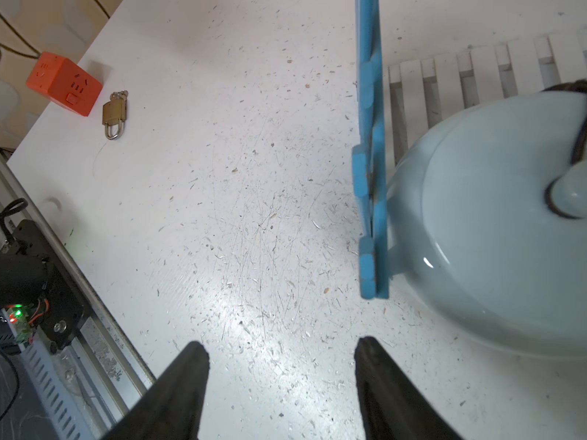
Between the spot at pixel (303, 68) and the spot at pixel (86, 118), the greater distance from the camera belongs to the spot at pixel (86, 118).
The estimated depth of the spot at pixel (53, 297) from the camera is 11.9 inches.
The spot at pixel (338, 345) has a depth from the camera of 9.4 inches.
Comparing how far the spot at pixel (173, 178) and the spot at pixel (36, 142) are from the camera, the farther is the spot at pixel (36, 142).
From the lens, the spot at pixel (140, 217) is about 12.4 inches away.
